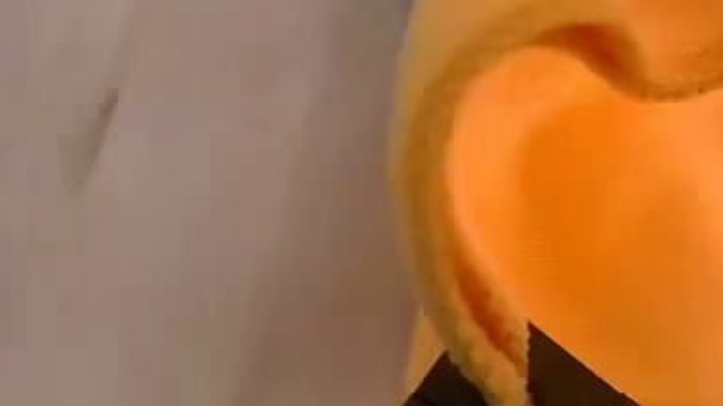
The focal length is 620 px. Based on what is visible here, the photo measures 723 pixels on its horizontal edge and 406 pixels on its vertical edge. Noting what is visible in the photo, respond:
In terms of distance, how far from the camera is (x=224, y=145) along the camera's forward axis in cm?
16.6

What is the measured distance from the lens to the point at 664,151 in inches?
6.69

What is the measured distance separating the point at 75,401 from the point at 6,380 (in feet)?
0.050

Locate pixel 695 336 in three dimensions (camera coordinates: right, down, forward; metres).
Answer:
(0.092, 0.037, 0.158)

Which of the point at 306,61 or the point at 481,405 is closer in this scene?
the point at 481,405

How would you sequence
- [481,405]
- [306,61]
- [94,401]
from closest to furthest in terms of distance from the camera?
[481,405], [94,401], [306,61]

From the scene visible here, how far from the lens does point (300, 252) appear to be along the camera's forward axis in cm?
16.4

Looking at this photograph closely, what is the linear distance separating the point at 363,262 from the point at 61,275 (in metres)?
0.071

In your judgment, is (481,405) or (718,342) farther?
(718,342)

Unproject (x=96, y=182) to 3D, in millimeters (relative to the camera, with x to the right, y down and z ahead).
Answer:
(-63, -5, 161)

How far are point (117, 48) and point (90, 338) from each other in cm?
7.2

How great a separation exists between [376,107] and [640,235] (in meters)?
0.081

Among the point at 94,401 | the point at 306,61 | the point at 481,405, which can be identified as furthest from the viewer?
the point at 306,61

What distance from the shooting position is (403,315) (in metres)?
0.164

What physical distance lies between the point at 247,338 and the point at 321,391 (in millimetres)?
23

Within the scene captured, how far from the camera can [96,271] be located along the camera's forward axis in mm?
157

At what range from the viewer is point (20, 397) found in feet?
0.493

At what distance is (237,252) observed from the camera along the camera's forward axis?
0.531ft

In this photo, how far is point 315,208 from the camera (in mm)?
166

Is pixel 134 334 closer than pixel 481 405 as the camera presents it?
No

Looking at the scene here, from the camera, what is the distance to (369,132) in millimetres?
172

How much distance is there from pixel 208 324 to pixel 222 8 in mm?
82

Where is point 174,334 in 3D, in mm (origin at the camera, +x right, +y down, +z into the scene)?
(-45, 32, 157)
